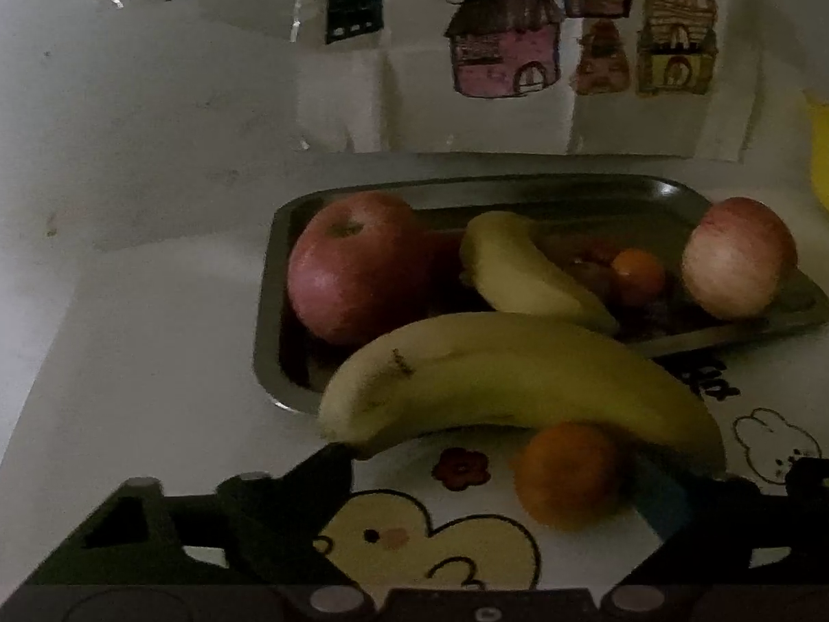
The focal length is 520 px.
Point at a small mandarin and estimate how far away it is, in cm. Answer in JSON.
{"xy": [569, 475], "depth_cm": 14.3}
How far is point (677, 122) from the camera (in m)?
0.38
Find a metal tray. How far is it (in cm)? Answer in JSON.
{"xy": [792, 321], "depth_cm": 24.2}
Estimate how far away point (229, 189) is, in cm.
30.9
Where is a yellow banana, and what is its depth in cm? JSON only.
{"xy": [517, 376], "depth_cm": 16.3}
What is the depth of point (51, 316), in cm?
26.6
